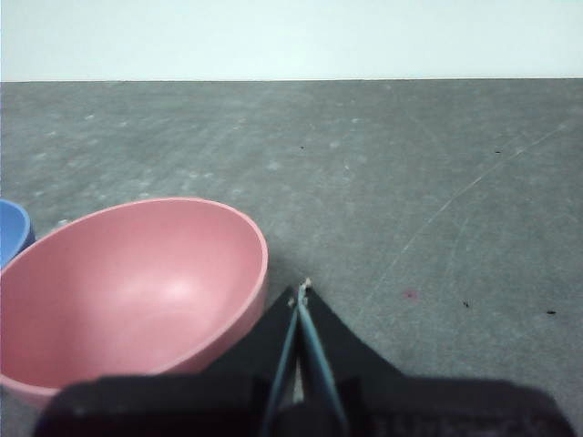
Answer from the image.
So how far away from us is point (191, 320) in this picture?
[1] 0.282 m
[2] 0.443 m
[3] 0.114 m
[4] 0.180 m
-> [1] 0.282 m
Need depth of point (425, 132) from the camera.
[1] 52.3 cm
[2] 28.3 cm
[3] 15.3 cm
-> [1] 52.3 cm
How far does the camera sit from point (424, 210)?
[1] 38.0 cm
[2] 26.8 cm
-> [1] 38.0 cm
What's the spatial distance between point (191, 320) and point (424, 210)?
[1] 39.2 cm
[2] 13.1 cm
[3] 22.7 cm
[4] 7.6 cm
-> [3] 22.7 cm
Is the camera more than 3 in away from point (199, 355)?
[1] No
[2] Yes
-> [2] Yes
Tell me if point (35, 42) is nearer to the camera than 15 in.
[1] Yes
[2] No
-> [2] No
